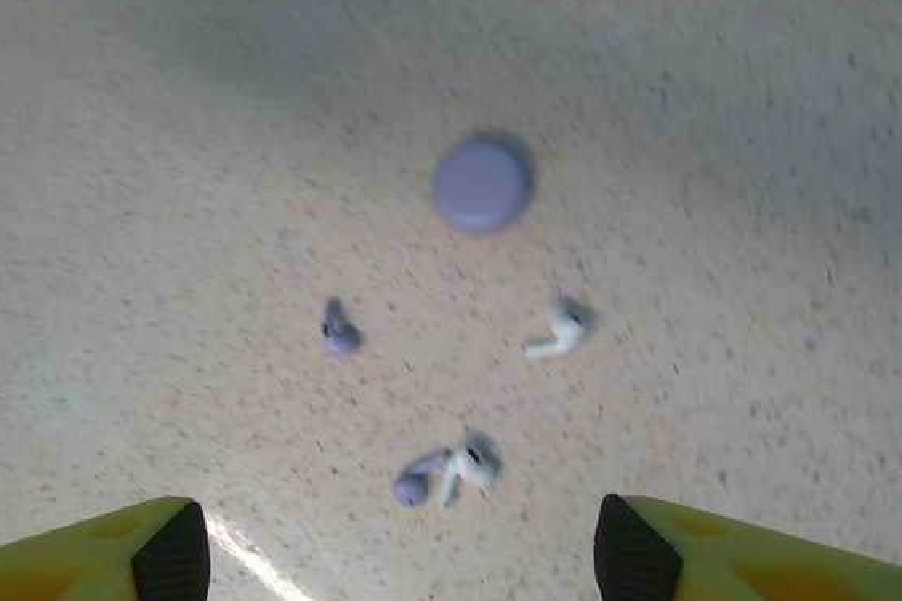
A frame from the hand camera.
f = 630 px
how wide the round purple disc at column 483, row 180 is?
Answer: ~4.8 cm
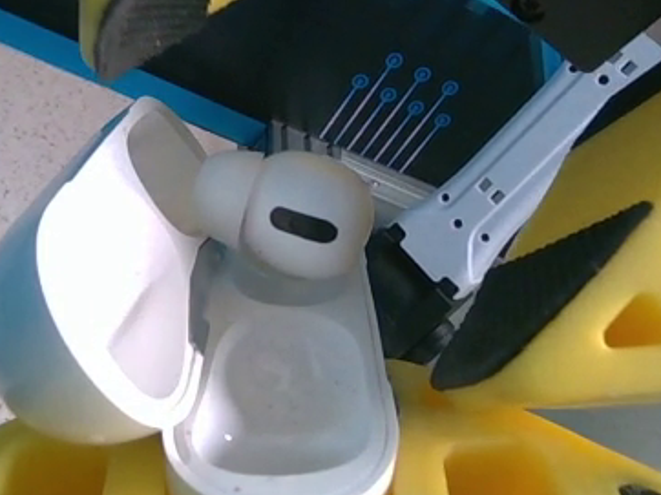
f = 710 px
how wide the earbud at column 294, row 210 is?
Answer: ~2.1 cm
